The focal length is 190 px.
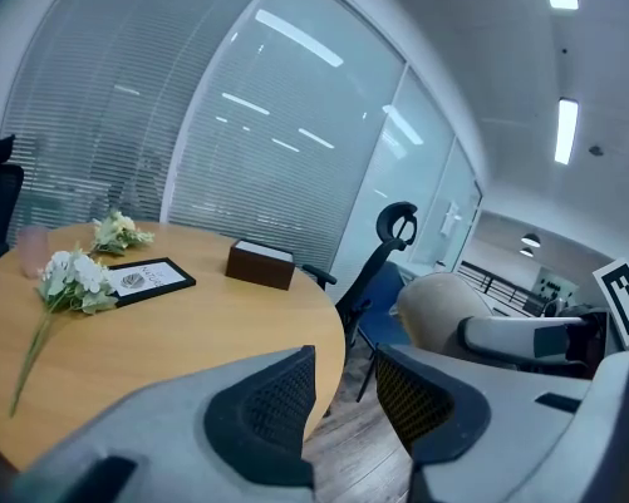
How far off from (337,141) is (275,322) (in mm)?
1070

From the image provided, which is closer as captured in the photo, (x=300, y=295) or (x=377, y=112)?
(x=300, y=295)

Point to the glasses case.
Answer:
(440, 307)

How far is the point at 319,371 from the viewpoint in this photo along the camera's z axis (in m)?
0.322

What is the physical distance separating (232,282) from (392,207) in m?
0.558

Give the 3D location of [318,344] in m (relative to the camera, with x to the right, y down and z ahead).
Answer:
(0.005, 0.208, 0.400)

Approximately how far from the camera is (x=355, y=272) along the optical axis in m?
1.569

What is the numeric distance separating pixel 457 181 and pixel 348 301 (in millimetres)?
2452

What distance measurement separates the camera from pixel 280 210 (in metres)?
1.069

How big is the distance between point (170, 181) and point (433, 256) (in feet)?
9.166

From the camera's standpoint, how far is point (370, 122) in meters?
1.100

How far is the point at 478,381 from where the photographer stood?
49mm

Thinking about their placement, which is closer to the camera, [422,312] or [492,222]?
[422,312]

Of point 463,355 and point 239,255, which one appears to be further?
point 239,255

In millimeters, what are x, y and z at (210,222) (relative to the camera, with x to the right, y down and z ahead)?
(-528, -145, 910)

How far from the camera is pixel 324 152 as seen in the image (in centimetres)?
104.9

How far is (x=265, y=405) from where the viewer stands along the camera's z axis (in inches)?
2.61

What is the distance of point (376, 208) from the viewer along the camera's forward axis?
1.419 meters
